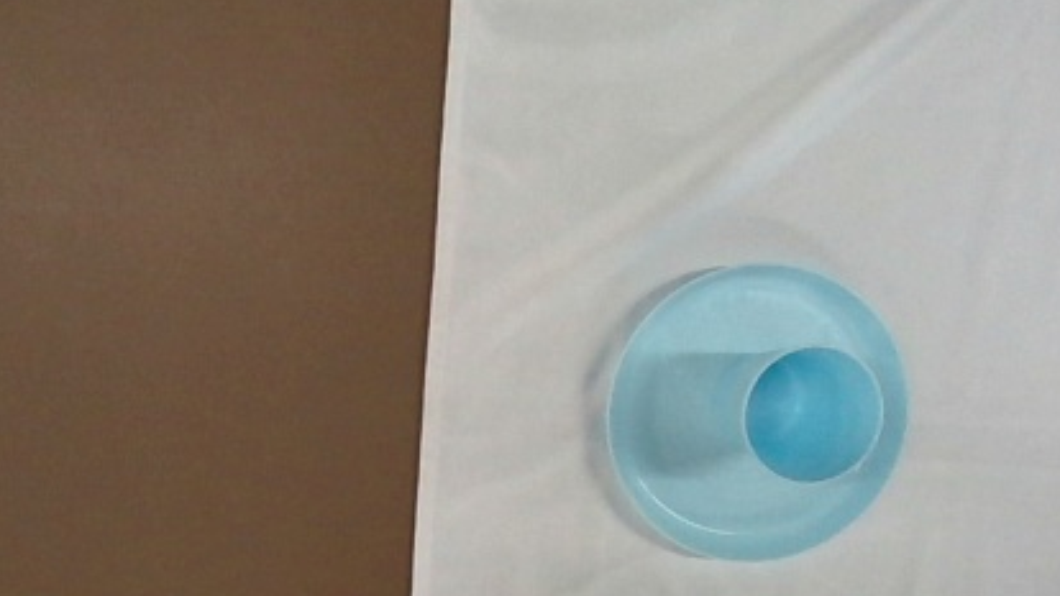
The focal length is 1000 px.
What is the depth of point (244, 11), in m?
0.59
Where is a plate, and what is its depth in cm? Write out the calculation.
Location: (751, 538)
Edges: (605, 414), (907, 414)
Span in pixels = 907 - 605 = 302 px
True span ≈ 18.9 cm
Distance from the camera = focal length · true span / span in pixels = 1000 · 18.9 / 302 = 62.6 cm
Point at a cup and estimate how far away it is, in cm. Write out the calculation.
Location: (815, 410)
Edges: (655, 421), (885, 411)
Span in pixels = √((885 - 655)² + (421 - 411)²) = 230 px
True span ≈ 13.1 cm
Distance from the camera = focal length · true span / span in pixels = 1000 · 13.1 / 230 = 57.0 cm
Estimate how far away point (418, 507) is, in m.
0.64
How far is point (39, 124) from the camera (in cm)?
60.2
